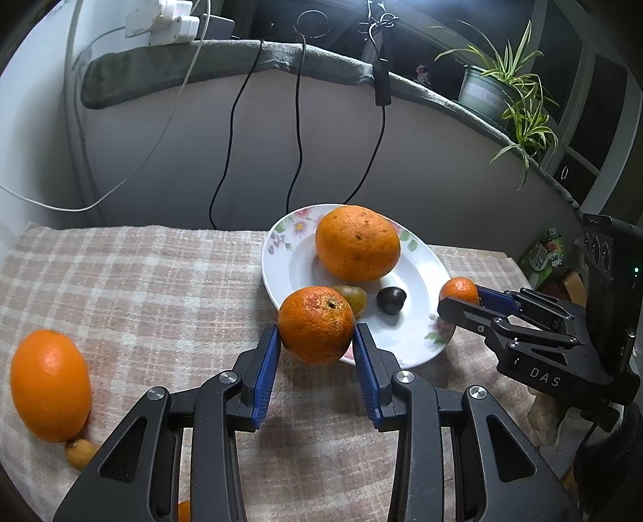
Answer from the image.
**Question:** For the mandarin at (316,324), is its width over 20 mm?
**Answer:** yes

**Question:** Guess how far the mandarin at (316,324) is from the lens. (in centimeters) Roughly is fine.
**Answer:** about 10 cm

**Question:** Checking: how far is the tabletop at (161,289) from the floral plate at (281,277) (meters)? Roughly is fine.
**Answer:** about 0.10 m

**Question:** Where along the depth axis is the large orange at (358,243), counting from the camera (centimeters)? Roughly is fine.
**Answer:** about 18 cm

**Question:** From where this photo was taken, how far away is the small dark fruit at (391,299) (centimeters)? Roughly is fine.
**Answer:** about 20 cm

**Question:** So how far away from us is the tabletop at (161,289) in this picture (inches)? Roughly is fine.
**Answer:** about 7 in

